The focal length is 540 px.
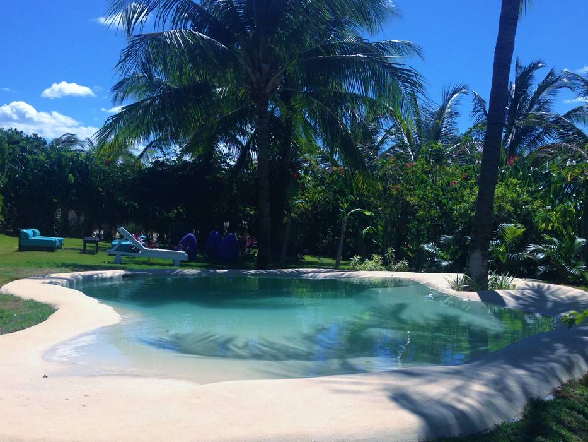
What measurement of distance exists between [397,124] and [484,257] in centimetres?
702

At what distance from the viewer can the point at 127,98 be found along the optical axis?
19038mm

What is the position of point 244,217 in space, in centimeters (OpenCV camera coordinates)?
(-195, -14, 2101)

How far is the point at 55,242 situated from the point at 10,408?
16459 mm

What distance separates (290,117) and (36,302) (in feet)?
35.6

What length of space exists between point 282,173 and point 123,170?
33.1 ft

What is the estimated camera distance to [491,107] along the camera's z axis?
1080 centimetres

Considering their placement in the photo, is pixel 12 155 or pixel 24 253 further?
pixel 12 155

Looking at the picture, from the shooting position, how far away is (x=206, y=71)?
13.9m

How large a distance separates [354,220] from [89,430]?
1622 cm

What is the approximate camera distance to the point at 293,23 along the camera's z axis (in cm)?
1452

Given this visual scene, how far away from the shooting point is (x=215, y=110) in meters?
16.0

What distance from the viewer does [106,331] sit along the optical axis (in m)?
7.32

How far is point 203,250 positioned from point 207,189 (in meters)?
2.88

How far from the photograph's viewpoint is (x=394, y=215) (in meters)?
16.9

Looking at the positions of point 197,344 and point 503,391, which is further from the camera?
point 197,344

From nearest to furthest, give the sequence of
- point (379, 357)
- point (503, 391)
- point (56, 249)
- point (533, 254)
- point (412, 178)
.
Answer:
point (503, 391)
point (379, 357)
point (533, 254)
point (412, 178)
point (56, 249)

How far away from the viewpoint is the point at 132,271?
13.6 metres

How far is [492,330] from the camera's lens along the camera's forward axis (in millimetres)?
8483

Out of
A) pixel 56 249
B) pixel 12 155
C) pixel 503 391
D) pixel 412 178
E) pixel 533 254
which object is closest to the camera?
pixel 503 391

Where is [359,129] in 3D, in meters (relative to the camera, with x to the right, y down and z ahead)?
(1.94, -2.70, 15.96)

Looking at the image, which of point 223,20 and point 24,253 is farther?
point 24,253

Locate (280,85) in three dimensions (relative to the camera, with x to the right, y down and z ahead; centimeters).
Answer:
(-43, -435, 1732)
